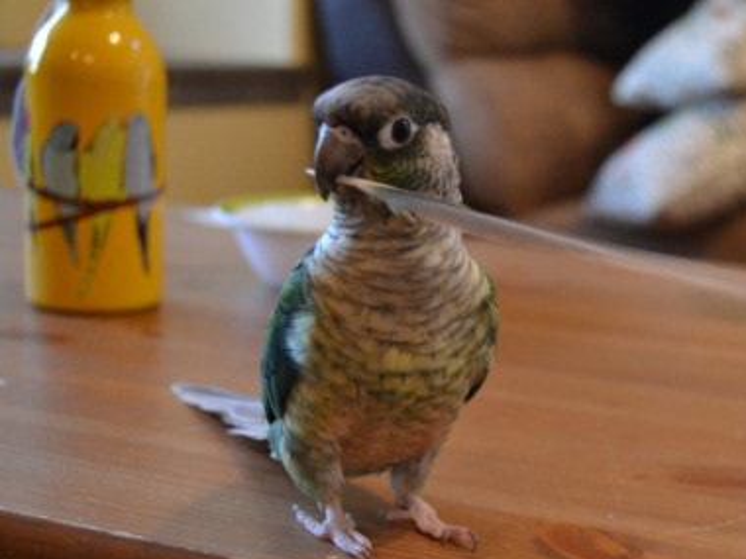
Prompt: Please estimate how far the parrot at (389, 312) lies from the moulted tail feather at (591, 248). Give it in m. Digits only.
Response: 0.073

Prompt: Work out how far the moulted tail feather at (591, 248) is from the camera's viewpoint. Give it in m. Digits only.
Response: 0.462

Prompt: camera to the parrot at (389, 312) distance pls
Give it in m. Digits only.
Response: 0.507

